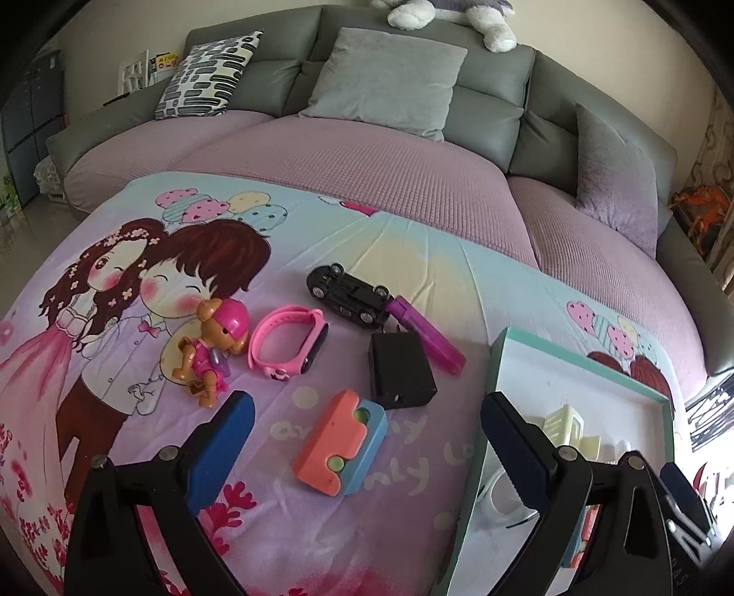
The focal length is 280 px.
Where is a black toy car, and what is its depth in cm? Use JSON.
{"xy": [353, 299], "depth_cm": 22.5}
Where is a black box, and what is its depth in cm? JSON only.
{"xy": [401, 373], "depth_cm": 18.7}
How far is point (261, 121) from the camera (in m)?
0.72
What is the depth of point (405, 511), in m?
0.15
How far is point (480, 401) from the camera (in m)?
0.21
